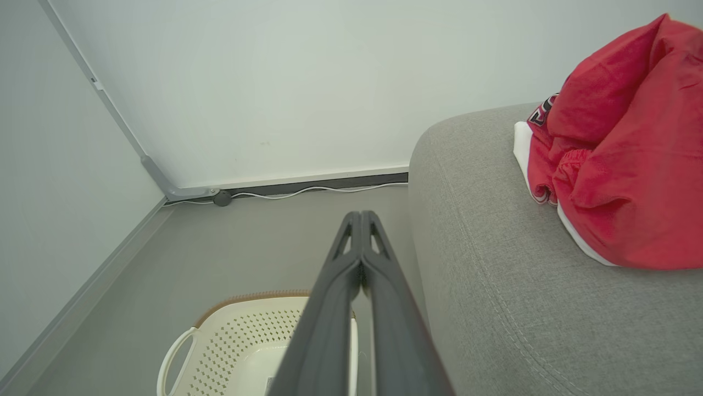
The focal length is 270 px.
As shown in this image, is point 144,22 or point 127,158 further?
point 127,158

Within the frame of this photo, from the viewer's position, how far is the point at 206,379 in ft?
1.476

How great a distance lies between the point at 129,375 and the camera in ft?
1.803

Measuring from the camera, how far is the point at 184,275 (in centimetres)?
74.7

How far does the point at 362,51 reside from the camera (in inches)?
26.70

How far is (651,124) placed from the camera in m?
0.172

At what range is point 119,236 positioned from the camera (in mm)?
782

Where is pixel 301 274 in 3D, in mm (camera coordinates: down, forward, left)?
(198, 686, 127)

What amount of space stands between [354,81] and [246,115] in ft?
1.119

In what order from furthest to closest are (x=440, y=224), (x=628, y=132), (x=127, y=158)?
(x=127, y=158), (x=440, y=224), (x=628, y=132)

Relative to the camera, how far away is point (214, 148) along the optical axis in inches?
34.80

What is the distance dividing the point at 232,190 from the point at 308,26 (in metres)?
0.610

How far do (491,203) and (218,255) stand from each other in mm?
749

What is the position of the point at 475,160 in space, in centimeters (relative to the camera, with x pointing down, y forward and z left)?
(-5.2, 37.6, -17.4)

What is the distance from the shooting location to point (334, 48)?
67.8 cm

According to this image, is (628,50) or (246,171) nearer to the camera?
(628,50)

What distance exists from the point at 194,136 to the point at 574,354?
99.6 centimetres

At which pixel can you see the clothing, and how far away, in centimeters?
[626,159], 18.0 centimeters
